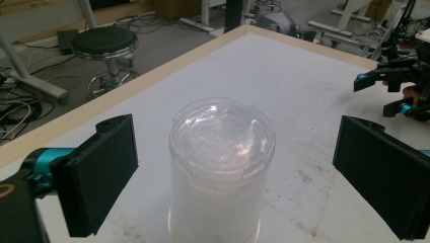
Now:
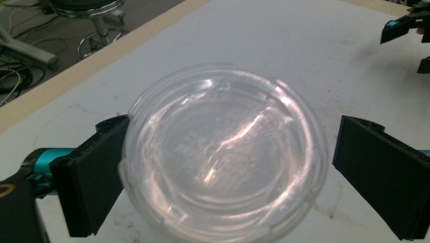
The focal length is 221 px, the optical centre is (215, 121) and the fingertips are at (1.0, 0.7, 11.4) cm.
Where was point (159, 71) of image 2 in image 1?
[168, 107]
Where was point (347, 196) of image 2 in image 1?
[327, 218]
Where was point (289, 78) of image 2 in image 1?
[279, 117]
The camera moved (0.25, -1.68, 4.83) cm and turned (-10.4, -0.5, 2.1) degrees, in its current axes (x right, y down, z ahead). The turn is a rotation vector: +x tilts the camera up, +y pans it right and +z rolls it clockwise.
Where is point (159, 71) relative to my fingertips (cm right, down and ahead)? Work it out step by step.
Match in image 1: (168, 107)
Lens distortion: small
With the camera's turn undone = (168, 107) rotated by (10.4, 0.5, -2.1) degrees = (167, 68)
Disparity in x = 167 - 159 = 8 px, too small to triangulate
Estimated depth ≈ 34.2 cm
Right of the camera = (x - centre x) × depth / focal length = (159 - 215) × 34.2 / 221 = -8.7 cm
Down from the camera = (y - centre y) × depth / focal length = (71 - 121) × 34.2 / 221 = -7.7 cm
Offset = (right, down, depth) - fingertips = (-8.7, -7.7, 34.2) - (1.0, 0.7, 11.4) = (-9.7, -8.4, 22.8) cm
Would the fingertips close on that exact spot? no
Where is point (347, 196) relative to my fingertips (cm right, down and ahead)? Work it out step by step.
Match in image 1: (327, 218)
Lens distortion: small
With the camera's turn undone = (327, 218) rotated by (10.4, 0.5, -2.1) degrees = (325, 170)
Disparity in y = 170 - 196 = -26 px
Pixels from centre = 170 - 121 = 49 px
Depth = (focal length × move down - pixels from centre × move ahead) / disparity = (221 × (-1.68) - 49 × 4.83) / (-26) = (-371.28 - 236.67) / (-26) = -607.95 / (-26) = 23.4 cm
Right of the camera ≈ 14.1 cm
Down from the camera ≈ 8.1 cm
Offset = (right, down, depth) - fingertips = (14.1, 8.1, 23.4) - (1.0, 0.7, 11.4) = (13.1, 7.4, 12.0) cm
Would the fingertips close on that exact spot? no
